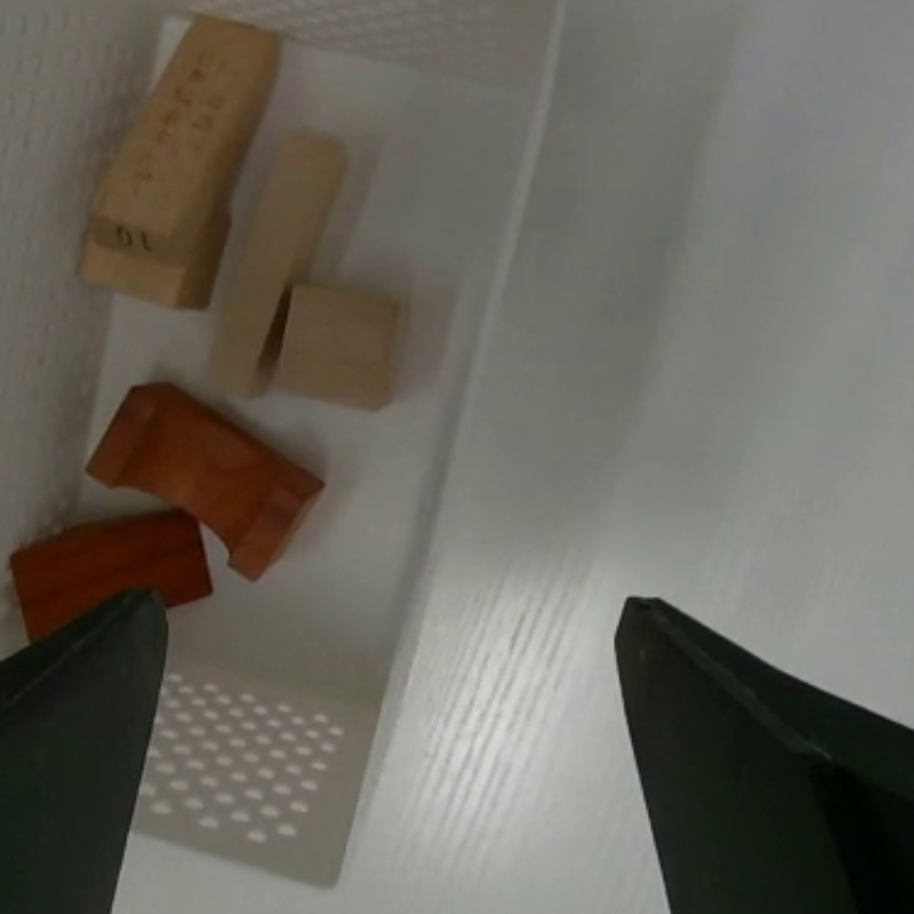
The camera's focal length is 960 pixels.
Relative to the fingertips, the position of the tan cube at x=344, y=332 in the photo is higher.
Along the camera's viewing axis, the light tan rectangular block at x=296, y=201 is 26.1 cm out.
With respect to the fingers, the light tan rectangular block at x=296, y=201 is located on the left.
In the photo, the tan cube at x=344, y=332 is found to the left of the gripper.
